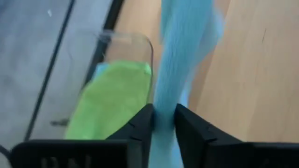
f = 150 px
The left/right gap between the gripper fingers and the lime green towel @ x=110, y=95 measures 92 mm to the left.
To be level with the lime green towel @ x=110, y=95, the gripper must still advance 180 mm.
